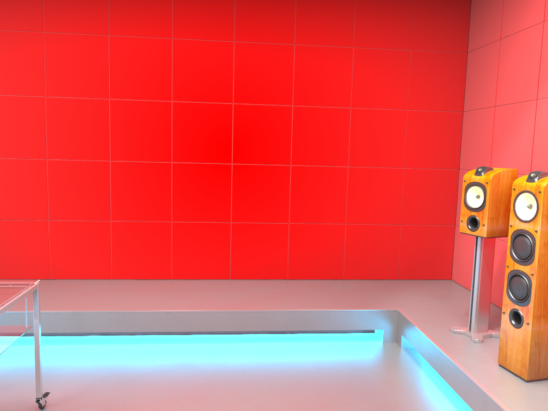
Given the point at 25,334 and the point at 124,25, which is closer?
the point at 25,334

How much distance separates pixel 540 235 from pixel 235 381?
1.84 metres

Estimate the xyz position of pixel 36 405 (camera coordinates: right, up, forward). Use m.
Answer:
(-1.25, -1.05, 2.50)

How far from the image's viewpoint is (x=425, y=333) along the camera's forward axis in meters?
2.98

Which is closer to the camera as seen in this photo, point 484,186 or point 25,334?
point 484,186

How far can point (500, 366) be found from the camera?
254cm

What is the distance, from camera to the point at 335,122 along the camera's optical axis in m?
4.04

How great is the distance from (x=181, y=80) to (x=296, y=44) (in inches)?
39.1

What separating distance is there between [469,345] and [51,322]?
8.84 feet

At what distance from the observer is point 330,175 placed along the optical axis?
4087mm

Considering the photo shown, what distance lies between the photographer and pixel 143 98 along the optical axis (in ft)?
12.7

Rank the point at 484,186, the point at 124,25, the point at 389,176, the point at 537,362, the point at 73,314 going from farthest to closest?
the point at 389,176
the point at 124,25
the point at 73,314
the point at 484,186
the point at 537,362

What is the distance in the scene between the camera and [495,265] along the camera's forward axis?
3.61 meters

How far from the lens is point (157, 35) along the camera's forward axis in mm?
3823

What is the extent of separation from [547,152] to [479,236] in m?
0.76

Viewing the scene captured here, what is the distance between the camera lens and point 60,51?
12.4 feet

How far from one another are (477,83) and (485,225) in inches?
64.6

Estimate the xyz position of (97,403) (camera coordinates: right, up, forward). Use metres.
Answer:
(-0.94, -1.06, 2.53)

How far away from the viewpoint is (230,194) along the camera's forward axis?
13.2 ft

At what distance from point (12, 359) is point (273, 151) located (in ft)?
7.91

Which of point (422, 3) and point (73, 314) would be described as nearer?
point (73, 314)

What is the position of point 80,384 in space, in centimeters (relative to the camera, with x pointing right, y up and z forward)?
(-112, -103, 273)

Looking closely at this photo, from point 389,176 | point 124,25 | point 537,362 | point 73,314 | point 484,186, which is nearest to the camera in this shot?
point 537,362
